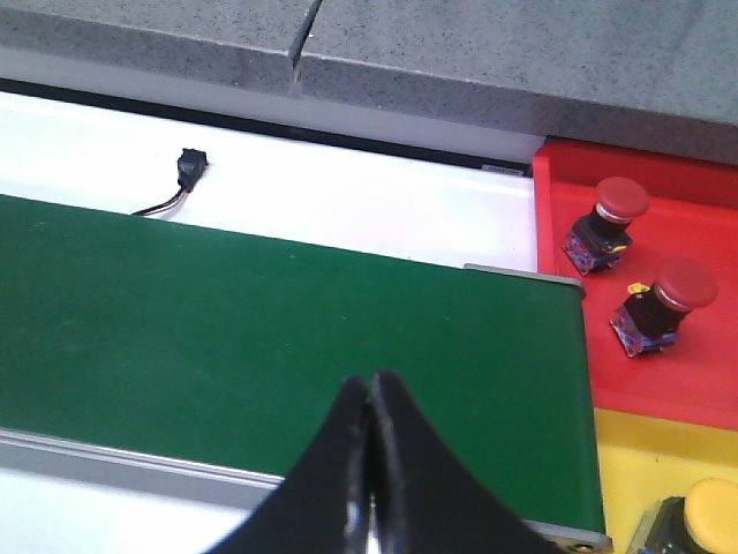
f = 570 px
Which has less clearance from the photo's bottom edge, the yellow button at pixel (710, 504) or the red button at pixel (620, 195)?

the yellow button

To close up the packing gap between the gripper and the red button at pixel (620, 195), which direction should the red button at pixel (620, 195) be pushed, as seen from the camera, left or right?

left

Which direction, right or left, do you sweep the yellow button at pixel (710, 504) to get it closer to the gripper, as the camera sees it?

left

After a pan to centre the red button at pixel (620, 195) that stops halfway, on which side of centre does the red button at pixel (620, 195) remain, left or right?

right

